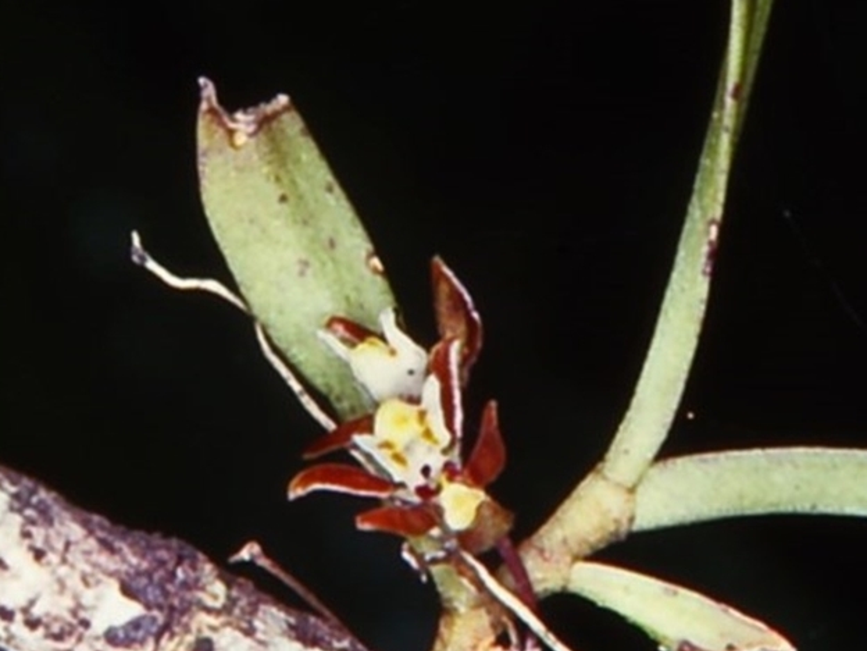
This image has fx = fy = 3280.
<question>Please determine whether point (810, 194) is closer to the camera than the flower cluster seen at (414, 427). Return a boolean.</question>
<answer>false</answer>
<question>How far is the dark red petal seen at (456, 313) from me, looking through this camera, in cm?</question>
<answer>Somewhere near 20 cm.</answer>
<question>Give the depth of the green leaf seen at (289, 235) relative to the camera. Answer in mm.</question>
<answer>That's 198 mm.</answer>
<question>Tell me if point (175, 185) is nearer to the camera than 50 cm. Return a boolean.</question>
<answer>true</answer>
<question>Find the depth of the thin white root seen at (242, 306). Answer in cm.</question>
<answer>Roughly 20 cm.</answer>
